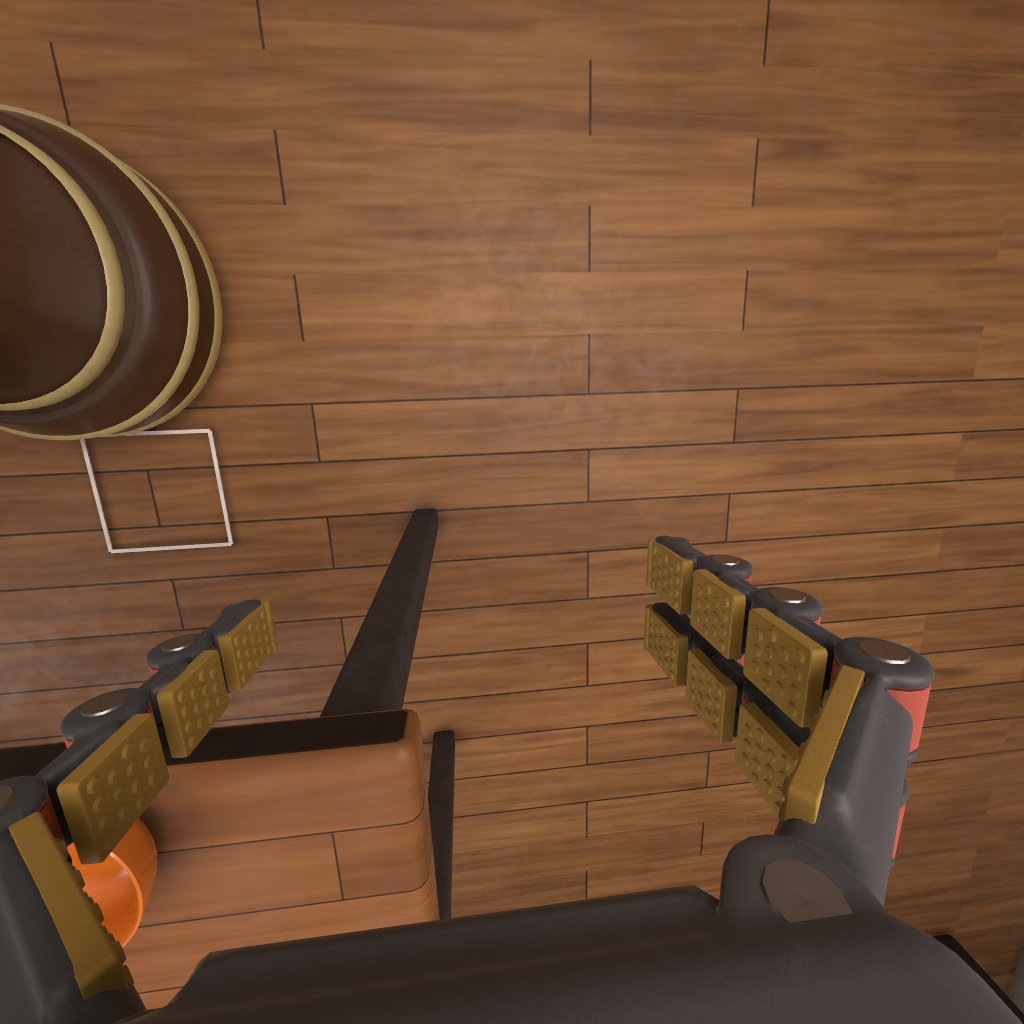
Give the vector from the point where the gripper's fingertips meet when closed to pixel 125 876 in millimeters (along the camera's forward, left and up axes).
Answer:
(126, 231, -199)

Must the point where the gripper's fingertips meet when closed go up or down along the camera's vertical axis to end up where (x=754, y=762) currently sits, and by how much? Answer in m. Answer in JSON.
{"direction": "down", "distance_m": 0.026}

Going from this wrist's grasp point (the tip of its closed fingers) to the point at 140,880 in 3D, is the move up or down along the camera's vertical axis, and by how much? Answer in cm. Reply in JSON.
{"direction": "down", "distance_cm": 17.4}

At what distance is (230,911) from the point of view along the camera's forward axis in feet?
1.04

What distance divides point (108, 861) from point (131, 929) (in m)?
0.05

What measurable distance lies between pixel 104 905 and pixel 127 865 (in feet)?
0.25

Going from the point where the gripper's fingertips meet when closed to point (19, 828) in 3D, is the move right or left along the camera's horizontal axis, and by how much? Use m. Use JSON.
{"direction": "left", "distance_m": 0.062}

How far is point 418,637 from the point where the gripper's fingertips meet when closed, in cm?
107.0

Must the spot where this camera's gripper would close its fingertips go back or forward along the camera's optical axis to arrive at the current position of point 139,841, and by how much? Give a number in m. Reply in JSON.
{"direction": "forward", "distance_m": 0.102}

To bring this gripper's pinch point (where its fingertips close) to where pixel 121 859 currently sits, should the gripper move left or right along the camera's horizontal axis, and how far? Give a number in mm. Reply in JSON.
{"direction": "left", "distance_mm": 198}

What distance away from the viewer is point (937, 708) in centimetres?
140.3

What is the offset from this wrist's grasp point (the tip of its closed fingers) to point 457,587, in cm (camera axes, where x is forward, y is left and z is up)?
(98.5, 12.1, -15.6)

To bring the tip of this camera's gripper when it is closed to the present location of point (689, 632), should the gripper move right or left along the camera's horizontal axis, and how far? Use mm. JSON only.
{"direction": "right", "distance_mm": 74}

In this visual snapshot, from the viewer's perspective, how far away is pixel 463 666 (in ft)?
3.94

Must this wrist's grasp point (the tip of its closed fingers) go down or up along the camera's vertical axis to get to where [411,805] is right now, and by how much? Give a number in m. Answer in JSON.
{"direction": "down", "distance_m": 0.167}

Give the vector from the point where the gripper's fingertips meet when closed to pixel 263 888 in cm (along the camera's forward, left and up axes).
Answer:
(15.0, 15.5, -22.6)

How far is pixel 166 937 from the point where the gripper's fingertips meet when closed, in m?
0.38

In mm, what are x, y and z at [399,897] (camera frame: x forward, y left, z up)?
(328, 81, -278)

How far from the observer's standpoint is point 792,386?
111.7 cm
